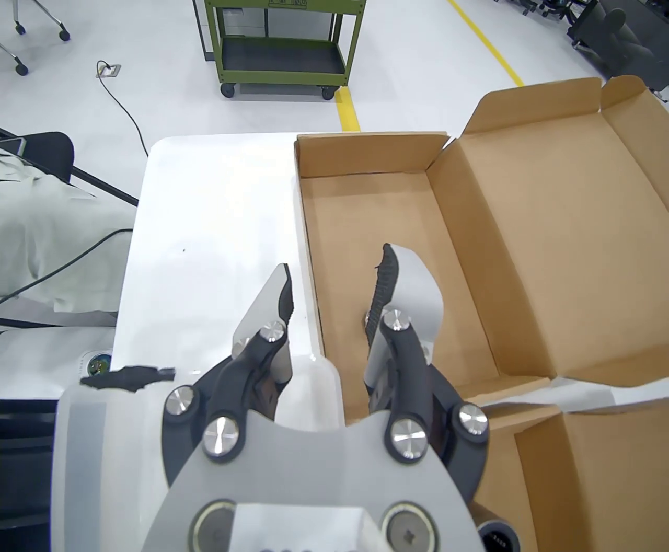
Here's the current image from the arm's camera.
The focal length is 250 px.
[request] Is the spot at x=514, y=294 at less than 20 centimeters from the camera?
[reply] No
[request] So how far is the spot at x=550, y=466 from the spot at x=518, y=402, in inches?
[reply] It comes to 2.6 inches.
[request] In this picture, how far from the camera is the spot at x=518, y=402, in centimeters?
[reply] 22.8 centimeters or so.
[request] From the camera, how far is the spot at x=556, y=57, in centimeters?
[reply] That's 174.9 centimeters.
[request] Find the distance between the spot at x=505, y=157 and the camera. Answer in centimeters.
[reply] The camera is 29.7 centimeters from the spot at x=505, y=157.
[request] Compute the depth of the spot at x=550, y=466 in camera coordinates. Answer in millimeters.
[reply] Looks like 209 millimeters.
